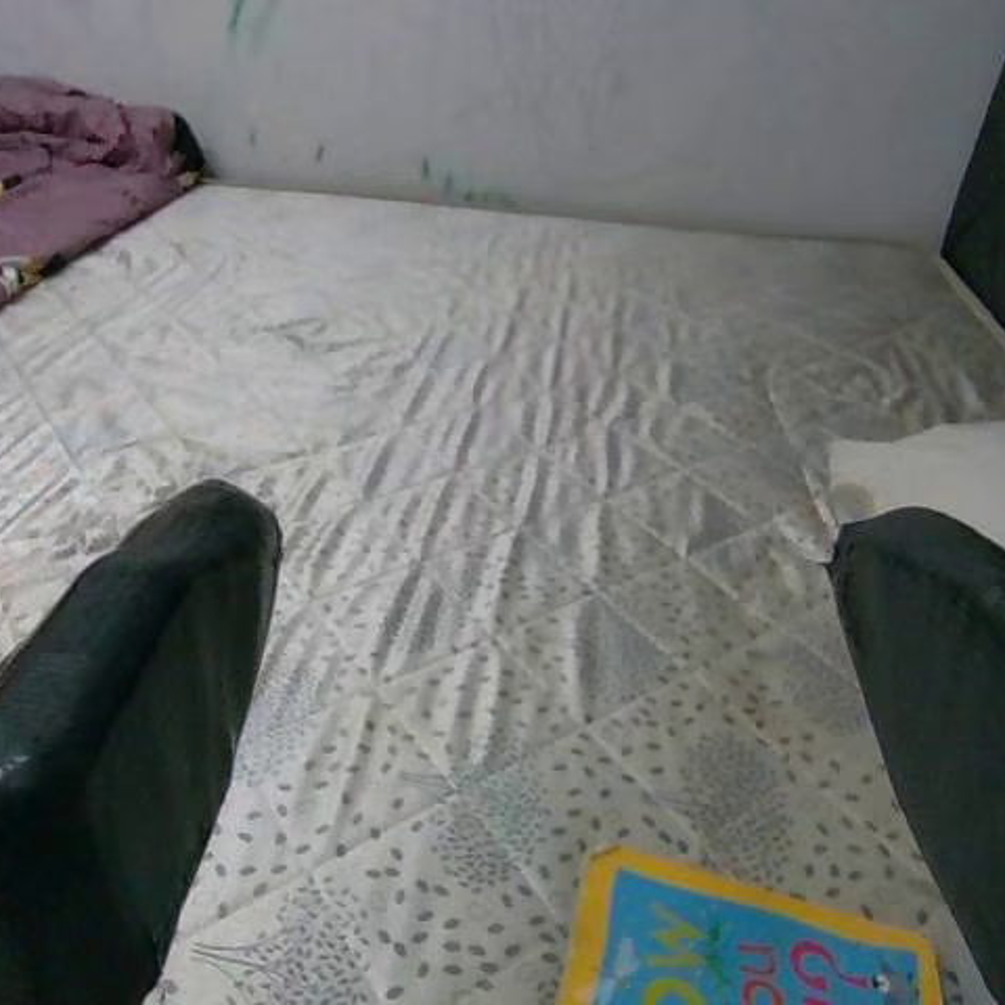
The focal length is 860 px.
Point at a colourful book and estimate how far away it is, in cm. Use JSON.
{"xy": [748, 939], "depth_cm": 46.3}
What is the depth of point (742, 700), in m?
0.604
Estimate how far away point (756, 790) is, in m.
0.544
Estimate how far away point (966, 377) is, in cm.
101.5
